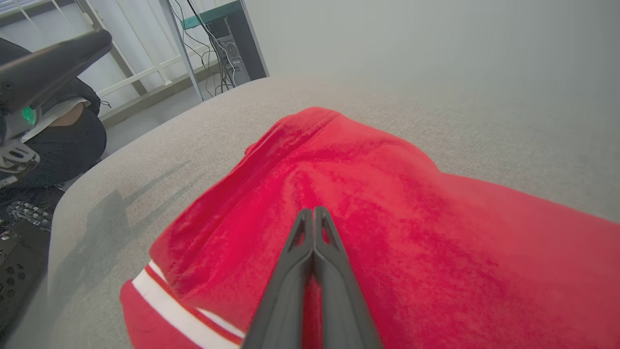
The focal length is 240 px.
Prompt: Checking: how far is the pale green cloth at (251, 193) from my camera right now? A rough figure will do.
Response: Not in the image.

